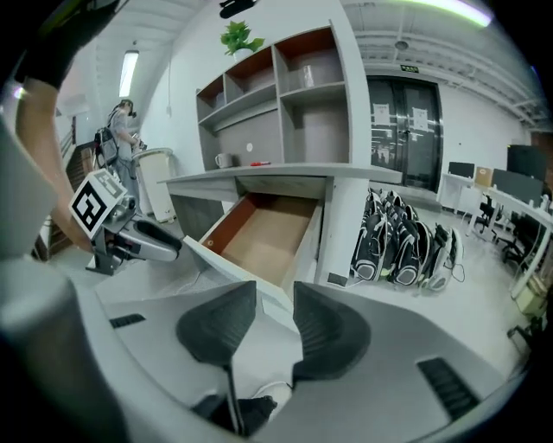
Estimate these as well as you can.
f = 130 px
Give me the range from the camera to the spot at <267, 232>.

281 mm

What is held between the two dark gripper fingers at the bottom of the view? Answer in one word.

Nothing

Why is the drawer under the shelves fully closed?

It isn't; it's open.

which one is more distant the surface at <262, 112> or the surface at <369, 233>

the surface at <369, 233>

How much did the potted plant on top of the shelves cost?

Can't tell from the photo.

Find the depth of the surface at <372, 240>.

653 mm

